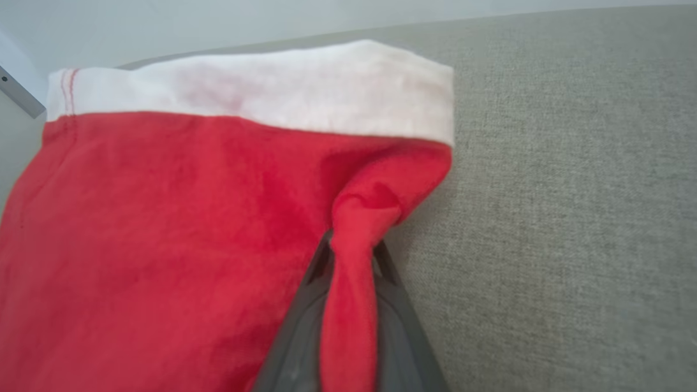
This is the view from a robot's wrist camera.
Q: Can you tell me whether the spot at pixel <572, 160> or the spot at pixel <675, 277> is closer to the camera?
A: In this photo, of the spot at pixel <572, 160> and the spot at pixel <675, 277>, the one closer to the camera is the spot at pixel <675, 277>.
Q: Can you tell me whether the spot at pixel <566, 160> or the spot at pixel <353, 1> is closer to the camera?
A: In this photo, of the spot at pixel <566, 160> and the spot at pixel <353, 1>, the one closer to the camera is the spot at pixel <566, 160>.
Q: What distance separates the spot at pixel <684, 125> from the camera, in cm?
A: From the lens, the spot at pixel <684, 125> is about 11.3 centimeters away.
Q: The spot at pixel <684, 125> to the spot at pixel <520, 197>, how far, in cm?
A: Measured point to point, the spot at pixel <684, 125> and the spot at pixel <520, 197> are 7.5 centimeters apart.
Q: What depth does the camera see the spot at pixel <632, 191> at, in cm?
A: The distance between the camera and the spot at pixel <632, 191> comes out to 10.1 centimeters.
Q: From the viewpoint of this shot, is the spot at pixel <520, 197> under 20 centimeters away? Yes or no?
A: yes
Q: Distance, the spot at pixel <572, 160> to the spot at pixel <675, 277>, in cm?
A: Measured in 3D, the distance from the spot at pixel <572, 160> to the spot at pixel <675, 277> is 5.1 centimeters.
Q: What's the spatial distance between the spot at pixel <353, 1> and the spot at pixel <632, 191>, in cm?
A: The straight-line distance between the spot at pixel <353, 1> and the spot at pixel <632, 191> is 40.6 centimeters.
